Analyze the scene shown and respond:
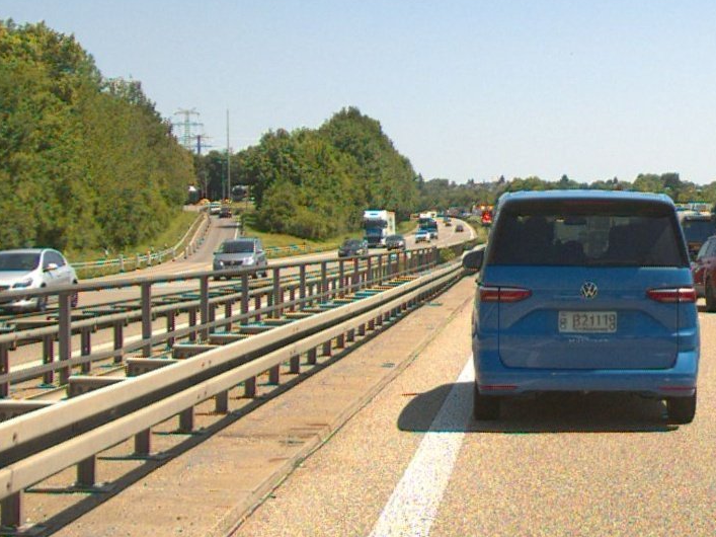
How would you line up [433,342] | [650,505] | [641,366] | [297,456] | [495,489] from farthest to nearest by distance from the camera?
1. [433,342]
2. [641,366]
3. [297,456]
4. [495,489]
5. [650,505]

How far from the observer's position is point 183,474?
9.90m

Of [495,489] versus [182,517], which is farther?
[495,489]

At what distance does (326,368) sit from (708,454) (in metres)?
7.16

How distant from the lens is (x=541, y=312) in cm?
1273

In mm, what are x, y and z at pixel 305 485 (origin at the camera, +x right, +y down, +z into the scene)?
(-309, 1249, 10023)

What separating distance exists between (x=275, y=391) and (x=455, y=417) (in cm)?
220

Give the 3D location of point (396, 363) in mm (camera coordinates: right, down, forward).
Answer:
(453, 1048, 19033)

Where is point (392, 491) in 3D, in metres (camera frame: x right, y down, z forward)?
(0.21, 1.26, 9.77)

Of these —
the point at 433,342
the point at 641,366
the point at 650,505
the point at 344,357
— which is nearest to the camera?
the point at 650,505

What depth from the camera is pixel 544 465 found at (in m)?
10.8

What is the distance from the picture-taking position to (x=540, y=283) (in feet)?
41.7

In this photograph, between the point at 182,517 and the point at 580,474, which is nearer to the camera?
the point at 182,517

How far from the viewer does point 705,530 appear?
834cm

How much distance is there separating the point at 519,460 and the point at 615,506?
2014 mm

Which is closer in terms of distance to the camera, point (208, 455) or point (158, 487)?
point (158, 487)

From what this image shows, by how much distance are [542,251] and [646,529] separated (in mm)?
4642

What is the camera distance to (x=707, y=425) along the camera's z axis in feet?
43.0

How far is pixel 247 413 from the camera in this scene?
1331 cm

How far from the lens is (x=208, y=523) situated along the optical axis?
8.51 meters

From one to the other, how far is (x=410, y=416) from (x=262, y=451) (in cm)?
290

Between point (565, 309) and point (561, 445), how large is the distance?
1168mm

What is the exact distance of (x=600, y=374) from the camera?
1255 cm
